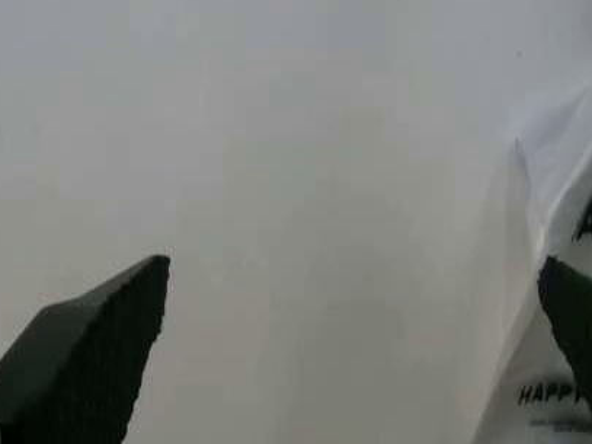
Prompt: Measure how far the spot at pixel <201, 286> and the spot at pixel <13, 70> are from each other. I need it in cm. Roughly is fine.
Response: Somewhere around 25 cm.

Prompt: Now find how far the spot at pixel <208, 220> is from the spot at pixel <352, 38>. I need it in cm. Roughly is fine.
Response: Roughly 19 cm in a straight line.

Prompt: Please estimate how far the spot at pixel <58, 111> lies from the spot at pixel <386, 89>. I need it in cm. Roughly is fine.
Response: The distance is about 33 cm.

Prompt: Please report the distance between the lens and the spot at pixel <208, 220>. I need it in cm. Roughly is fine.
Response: Roughly 49 cm from the viewpoint.

